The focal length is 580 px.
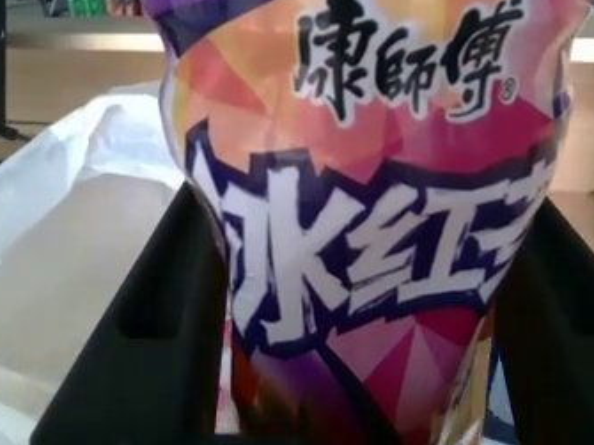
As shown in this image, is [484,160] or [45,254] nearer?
[484,160]

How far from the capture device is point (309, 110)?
6.4 cm

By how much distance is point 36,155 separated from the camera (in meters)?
0.399

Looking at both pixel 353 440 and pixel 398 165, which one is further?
pixel 353 440

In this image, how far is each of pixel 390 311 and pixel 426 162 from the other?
0.072ft

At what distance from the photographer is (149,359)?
3.04 inches

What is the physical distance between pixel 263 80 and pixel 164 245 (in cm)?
4.1

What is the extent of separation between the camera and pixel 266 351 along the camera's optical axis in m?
0.084

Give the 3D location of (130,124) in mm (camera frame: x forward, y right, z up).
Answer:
(415, -119, 70)

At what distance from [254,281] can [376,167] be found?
24mm

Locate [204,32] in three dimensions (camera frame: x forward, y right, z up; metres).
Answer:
(0.064, -0.010, 0.021)

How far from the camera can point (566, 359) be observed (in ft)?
0.250

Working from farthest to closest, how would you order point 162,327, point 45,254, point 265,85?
1. point 45,254
2. point 162,327
3. point 265,85

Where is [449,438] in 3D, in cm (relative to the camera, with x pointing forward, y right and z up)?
(9.8, 2.5, -3.6)

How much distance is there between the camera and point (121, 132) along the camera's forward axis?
0.418m

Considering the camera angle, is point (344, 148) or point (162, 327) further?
point (162, 327)

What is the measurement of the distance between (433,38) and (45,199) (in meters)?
0.394

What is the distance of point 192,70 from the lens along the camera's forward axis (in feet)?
0.225

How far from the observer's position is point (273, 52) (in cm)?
6.2

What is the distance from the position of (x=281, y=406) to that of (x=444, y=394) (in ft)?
0.081

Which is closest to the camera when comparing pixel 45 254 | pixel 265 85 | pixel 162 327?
pixel 265 85

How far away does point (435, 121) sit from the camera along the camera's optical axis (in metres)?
0.064
